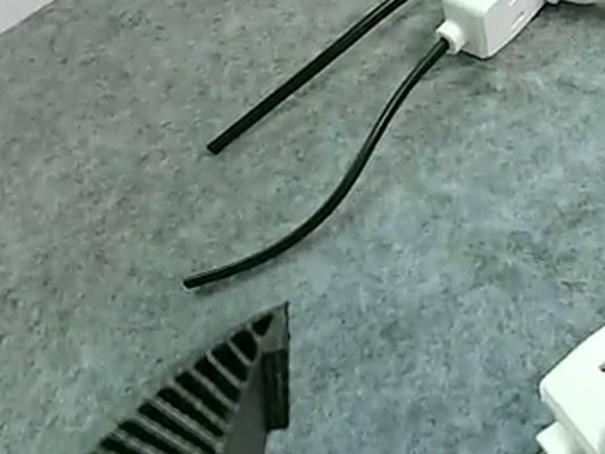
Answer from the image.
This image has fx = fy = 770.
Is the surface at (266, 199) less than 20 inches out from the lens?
Yes.
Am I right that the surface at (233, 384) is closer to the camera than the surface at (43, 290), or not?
Yes.
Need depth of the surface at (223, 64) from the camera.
Approximately 13.1 inches.
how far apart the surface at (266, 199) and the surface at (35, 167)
Looks like 5.0 inches.
